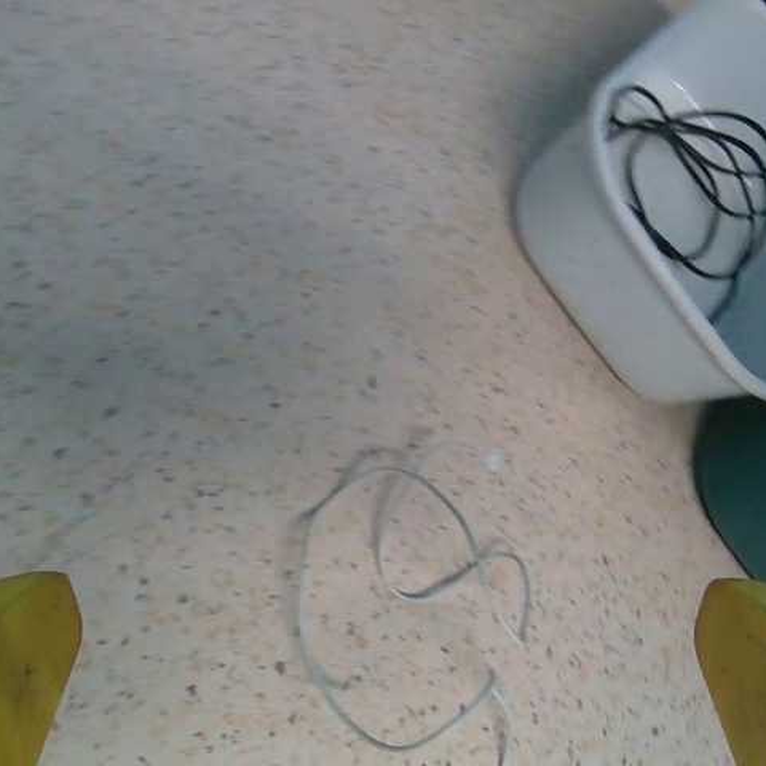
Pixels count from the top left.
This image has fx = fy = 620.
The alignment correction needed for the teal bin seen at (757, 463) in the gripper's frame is 0.171m right and 0.090m down.
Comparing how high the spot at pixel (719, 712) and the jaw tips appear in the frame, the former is lower.
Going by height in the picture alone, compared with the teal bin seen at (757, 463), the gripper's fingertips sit lower.
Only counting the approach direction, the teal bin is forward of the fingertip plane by 0.172m.
